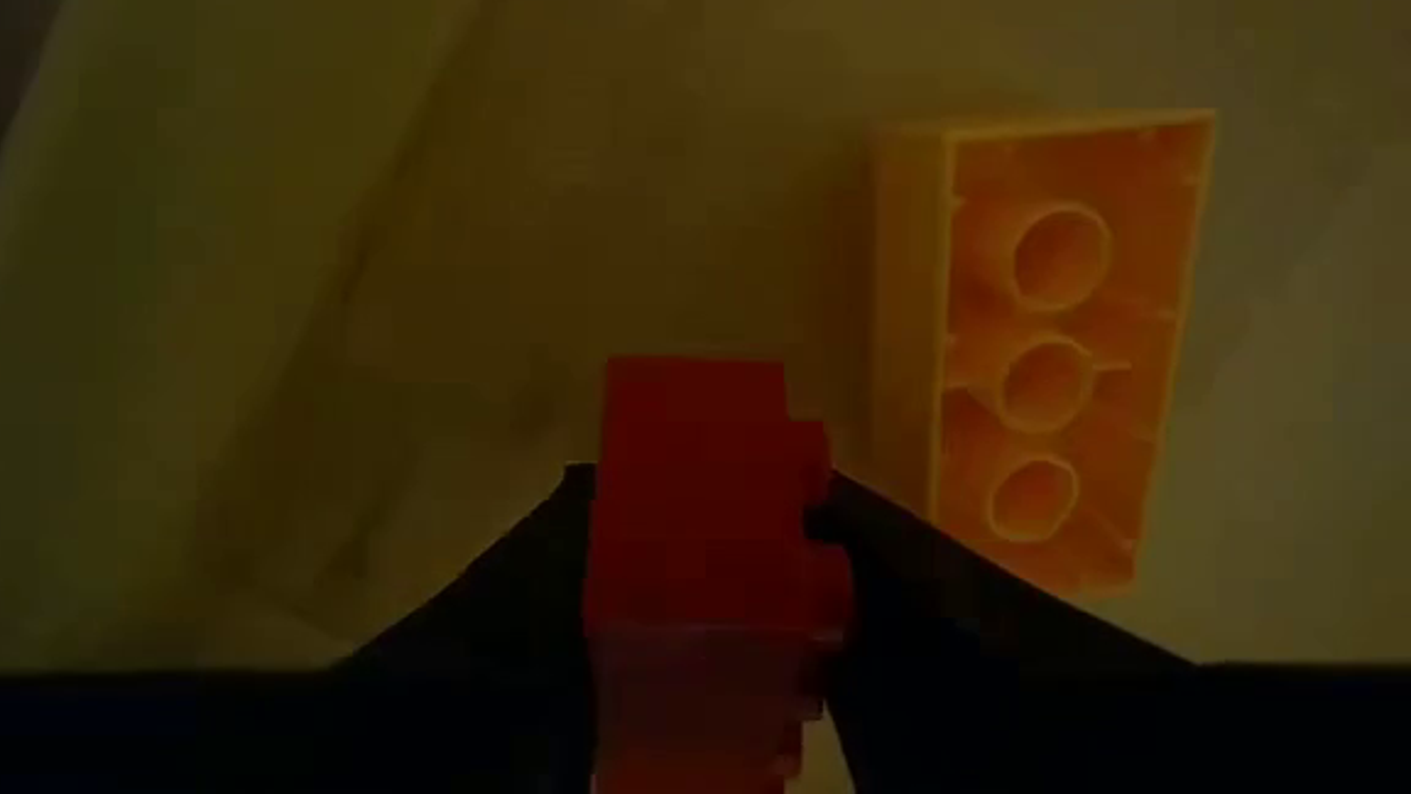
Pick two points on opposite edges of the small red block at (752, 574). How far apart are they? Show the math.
True size ≈ 2.5 cm
Opposite edges: (586, 574), (848, 574)
Size in pixels = 848 − 586 = 262 px
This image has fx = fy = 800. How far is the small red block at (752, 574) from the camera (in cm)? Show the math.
Distance from the camera = focal length × true size / size in pixels = 800 × 2.5 / 262 = 7.6 cm
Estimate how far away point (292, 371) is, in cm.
10.7
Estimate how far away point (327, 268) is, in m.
0.103
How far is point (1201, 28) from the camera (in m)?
0.107
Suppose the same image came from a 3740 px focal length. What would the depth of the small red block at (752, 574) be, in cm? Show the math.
Distance from the camera = focal length × true size / size in pixels = 3740 × 2.5 / 262 = 35.7 cm
